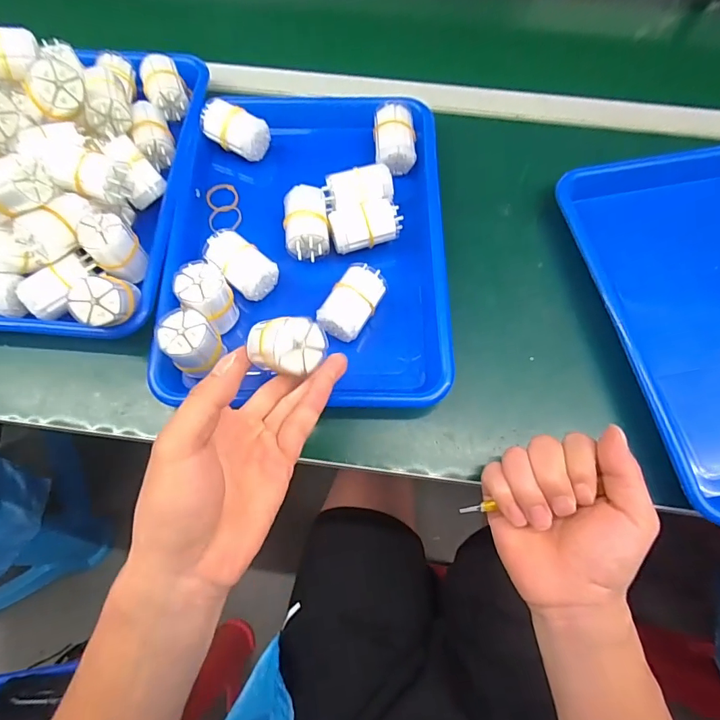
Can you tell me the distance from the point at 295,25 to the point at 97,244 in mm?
1884

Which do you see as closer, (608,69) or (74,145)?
(74,145)

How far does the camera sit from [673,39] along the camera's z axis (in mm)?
1270

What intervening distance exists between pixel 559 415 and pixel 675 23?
1.487m

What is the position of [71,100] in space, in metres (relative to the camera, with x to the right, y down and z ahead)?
(-0.250, -0.225, 0.386)

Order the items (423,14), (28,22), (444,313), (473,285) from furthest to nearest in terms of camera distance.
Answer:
(423,14)
(28,22)
(473,285)
(444,313)

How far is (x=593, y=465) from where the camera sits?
0.974 feet

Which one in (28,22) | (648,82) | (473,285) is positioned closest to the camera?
(473,285)

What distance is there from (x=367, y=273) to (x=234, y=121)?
213 mm

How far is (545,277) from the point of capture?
1.396ft

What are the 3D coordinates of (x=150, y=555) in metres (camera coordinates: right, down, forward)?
(-0.106, 0.099, 0.223)

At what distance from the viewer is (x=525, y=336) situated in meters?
0.408

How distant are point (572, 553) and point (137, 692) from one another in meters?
0.265

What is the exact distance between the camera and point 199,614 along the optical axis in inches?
9.36

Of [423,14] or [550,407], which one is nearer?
[550,407]

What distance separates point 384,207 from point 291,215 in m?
0.085

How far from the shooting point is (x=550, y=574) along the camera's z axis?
0.950ft

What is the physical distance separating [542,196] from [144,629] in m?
0.487

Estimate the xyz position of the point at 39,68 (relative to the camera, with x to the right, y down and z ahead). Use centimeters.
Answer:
(-26.5, -24.1, 37.0)

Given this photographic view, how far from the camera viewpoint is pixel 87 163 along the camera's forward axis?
36.9 cm

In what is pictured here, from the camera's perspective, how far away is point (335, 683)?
0.415m

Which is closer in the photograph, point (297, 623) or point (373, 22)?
point (297, 623)

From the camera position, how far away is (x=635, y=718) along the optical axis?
288 millimetres
